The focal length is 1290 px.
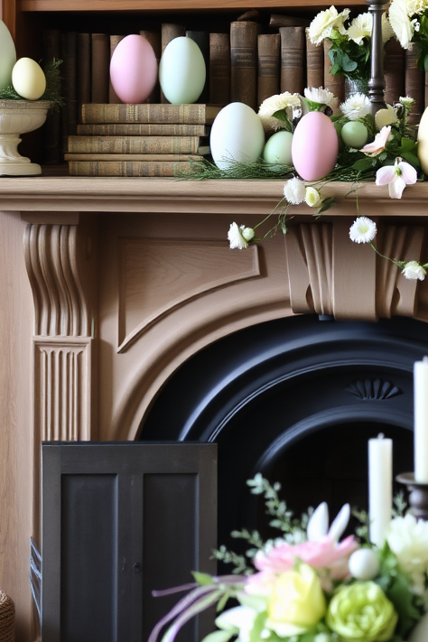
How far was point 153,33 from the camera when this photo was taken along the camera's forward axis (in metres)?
2.82

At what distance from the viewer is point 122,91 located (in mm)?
2658

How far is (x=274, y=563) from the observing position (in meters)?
1.14

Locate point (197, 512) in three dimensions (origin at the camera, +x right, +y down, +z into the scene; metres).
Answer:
(-0.03, 0.39, 2.66)

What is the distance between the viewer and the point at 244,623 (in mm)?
1166

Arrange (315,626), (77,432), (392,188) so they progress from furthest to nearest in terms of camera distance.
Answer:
(77,432)
(392,188)
(315,626)

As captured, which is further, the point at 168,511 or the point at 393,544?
the point at 168,511

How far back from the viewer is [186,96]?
2609 mm

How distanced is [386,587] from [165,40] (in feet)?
6.27

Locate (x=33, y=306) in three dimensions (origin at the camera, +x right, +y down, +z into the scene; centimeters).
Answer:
(-39, -3, 281)

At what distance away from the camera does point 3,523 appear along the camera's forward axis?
2.88 metres

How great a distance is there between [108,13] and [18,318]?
0.70 m

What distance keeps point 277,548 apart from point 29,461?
1740 millimetres

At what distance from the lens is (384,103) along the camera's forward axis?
8.10 ft

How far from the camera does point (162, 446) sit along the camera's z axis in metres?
2.65

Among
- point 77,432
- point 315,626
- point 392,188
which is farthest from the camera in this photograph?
point 77,432

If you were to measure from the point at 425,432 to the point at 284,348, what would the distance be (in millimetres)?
1581

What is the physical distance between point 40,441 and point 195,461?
37 centimetres

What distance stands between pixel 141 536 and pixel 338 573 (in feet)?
5.15

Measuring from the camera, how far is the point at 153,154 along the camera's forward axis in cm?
266

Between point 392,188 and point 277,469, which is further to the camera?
point 277,469

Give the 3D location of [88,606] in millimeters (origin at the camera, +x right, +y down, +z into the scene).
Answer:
(-258, 583, 2683)

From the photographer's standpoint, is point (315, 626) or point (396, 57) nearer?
point (315, 626)
